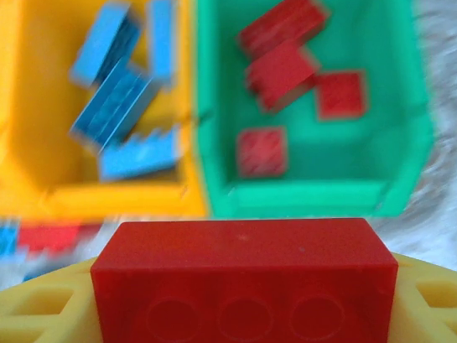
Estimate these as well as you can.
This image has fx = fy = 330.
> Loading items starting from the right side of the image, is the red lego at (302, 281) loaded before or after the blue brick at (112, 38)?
before
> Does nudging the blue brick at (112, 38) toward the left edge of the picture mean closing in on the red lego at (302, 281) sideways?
no
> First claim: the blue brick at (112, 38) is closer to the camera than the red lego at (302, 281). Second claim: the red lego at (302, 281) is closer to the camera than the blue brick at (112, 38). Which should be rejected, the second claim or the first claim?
the first claim
